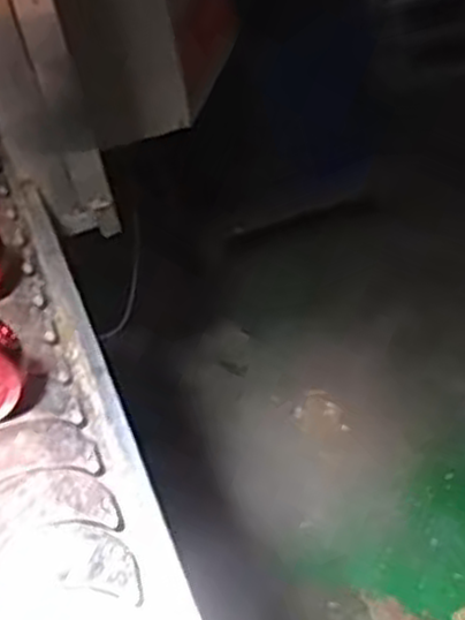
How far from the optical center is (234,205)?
7.527 ft

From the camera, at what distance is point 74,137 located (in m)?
1.328

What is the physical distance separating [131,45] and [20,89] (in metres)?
0.353

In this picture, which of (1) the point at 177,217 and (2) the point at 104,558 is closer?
(2) the point at 104,558

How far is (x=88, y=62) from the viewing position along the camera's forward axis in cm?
156.8

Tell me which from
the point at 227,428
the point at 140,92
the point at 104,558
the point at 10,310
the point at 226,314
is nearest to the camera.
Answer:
the point at 104,558

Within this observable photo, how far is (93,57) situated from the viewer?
5.127 ft

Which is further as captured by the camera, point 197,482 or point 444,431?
point 444,431

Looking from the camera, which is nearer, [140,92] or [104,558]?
[104,558]

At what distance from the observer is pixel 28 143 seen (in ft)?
4.294

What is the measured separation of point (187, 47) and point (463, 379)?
2.953ft

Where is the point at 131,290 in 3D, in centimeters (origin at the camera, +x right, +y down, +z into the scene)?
(-21.5, -3.9, 196.2)

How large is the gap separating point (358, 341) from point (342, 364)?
0.240ft

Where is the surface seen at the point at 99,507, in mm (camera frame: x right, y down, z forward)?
(-126, 191, 859)

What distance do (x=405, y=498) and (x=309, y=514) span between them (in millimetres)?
188

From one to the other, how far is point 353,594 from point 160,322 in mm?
782

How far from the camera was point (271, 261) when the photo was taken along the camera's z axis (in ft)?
7.794

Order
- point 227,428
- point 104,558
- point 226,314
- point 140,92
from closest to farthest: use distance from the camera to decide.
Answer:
1. point 104,558
2. point 140,92
3. point 227,428
4. point 226,314

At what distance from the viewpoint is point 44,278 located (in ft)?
3.795

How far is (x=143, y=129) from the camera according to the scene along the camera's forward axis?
166.7 centimetres

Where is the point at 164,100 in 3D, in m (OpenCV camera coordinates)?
(-0.120, -0.378, 1.637)

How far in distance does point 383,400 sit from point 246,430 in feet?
1.096

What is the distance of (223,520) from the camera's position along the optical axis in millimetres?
1652
